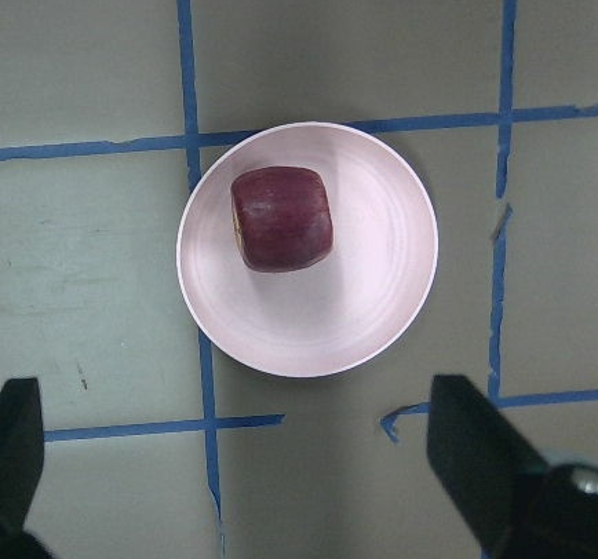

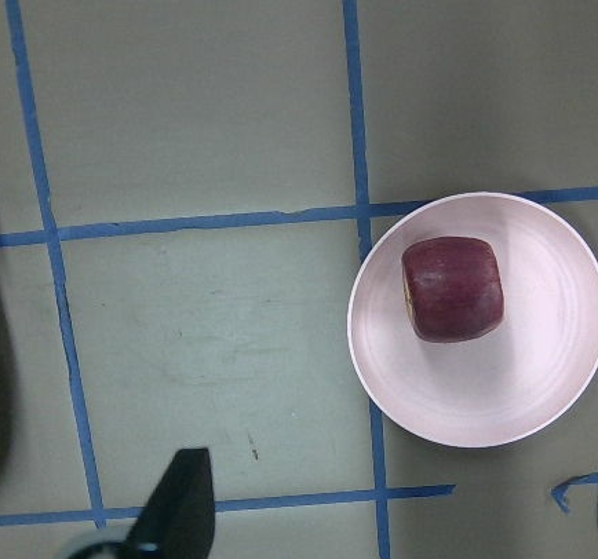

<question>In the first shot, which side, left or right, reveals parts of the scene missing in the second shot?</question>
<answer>right</answer>
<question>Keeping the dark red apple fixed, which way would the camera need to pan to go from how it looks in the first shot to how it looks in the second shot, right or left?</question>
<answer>left</answer>
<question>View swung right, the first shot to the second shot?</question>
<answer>no</answer>
